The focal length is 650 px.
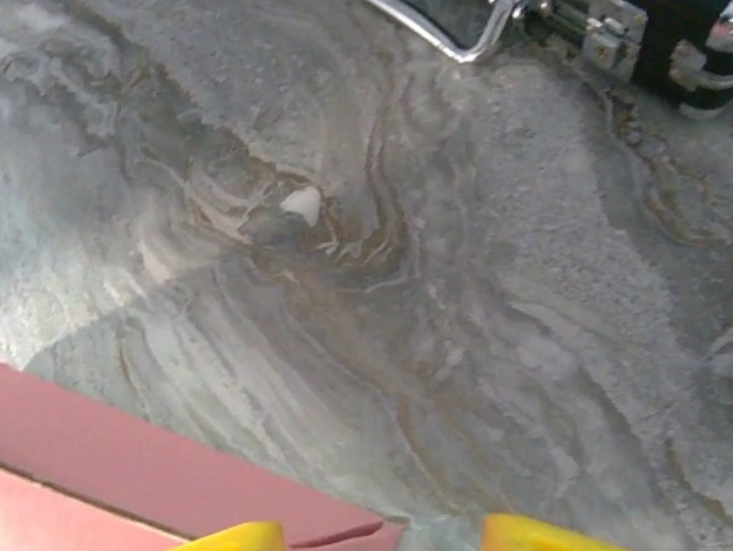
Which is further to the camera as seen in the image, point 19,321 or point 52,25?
point 52,25

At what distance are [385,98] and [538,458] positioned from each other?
0.618 ft

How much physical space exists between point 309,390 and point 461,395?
6.5cm

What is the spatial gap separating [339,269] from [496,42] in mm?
131

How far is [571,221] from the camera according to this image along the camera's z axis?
0.932 ft

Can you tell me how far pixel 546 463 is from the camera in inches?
9.70

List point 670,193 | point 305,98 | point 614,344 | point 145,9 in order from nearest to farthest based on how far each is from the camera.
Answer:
1. point 614,344
2. point 670,193
3. point 305,98
4. point 145,9

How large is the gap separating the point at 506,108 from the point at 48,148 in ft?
0.810

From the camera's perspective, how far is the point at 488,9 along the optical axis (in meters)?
0.339

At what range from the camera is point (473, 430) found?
0.843 feet

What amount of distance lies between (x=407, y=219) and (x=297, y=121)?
83mm

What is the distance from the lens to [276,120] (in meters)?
0.337

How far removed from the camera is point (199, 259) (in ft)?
1.029

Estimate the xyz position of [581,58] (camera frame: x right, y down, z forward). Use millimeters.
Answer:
(104, -105, 316)

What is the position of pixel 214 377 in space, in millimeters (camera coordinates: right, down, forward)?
(-68, 46, 288)

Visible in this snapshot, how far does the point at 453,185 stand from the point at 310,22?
0.433 feet

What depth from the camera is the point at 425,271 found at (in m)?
0.288

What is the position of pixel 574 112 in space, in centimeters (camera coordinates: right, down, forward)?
(9.8, -7.6, 30.5)

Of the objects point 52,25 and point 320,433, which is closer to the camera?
point 320,433

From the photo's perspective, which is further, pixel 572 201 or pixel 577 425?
pixel 572 201

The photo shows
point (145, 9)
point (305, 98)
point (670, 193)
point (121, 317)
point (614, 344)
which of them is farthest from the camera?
point (145, 9)

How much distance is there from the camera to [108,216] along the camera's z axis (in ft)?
1.097

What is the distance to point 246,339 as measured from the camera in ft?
0.958
